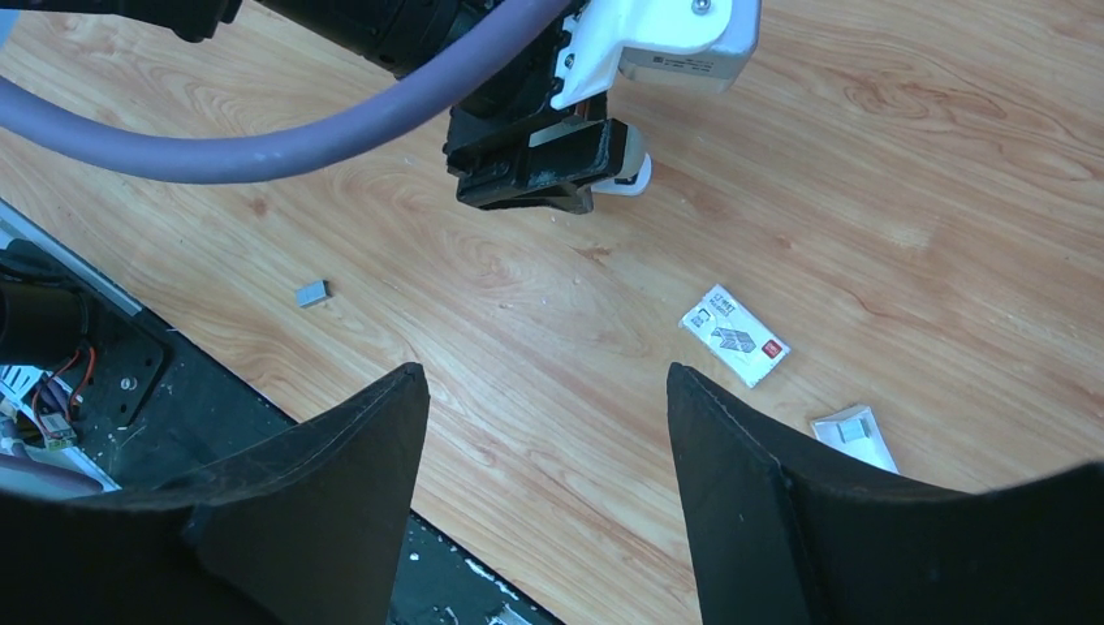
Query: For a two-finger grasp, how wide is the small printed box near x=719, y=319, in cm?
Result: About 3.0 centimetres
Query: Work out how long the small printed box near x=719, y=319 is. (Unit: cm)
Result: About 5.2 centimetres
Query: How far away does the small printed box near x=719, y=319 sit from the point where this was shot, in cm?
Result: About 31.2 centimetres
